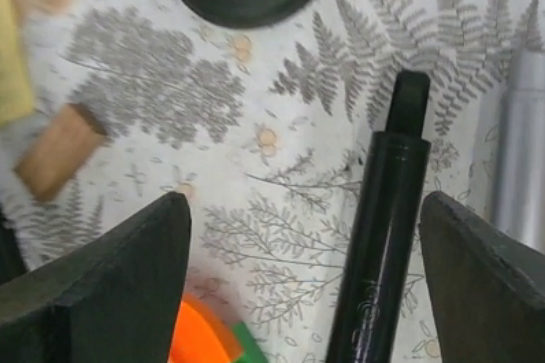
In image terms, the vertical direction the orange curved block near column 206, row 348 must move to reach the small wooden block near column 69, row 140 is up.
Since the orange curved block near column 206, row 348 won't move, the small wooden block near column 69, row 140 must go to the right in the image to meet it.
